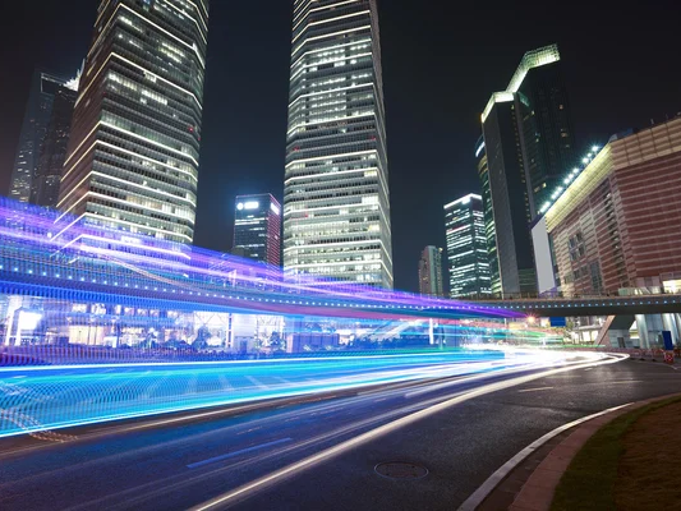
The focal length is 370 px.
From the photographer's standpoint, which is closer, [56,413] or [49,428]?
[49,428]

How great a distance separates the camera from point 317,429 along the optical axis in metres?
10.3

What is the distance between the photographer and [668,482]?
18.4 feet

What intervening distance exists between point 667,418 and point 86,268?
1865 inches

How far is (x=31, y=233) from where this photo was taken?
38.0m

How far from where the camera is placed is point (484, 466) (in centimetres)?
723

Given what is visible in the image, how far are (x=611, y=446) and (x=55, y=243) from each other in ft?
172

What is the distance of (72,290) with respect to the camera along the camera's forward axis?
137 feet

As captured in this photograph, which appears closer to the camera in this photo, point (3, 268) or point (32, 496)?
point (32, 496)

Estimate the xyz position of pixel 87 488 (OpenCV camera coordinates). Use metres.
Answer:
(-4.23, 3.90, 6.04)

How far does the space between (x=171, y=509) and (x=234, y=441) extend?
12.7 feet

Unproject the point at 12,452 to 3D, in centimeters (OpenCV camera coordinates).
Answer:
(-737, 444, 804)

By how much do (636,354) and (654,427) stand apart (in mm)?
58241

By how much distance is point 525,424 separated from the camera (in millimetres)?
10907

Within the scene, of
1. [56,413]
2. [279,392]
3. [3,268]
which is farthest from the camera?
[3,268]

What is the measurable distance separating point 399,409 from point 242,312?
51368 mm

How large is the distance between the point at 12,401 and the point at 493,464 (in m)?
17.2

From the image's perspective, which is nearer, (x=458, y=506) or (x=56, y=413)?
(x=458, y=506)

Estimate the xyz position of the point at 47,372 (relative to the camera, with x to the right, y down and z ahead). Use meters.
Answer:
(-17.39, 6.97, 21.38)

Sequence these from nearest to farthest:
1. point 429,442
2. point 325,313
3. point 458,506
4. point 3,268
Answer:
point 458,506 < point 429,442 < point 3,268 < point 325,313

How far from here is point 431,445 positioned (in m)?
8.82

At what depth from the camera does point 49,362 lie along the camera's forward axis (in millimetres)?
24591

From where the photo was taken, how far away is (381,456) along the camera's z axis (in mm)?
7882
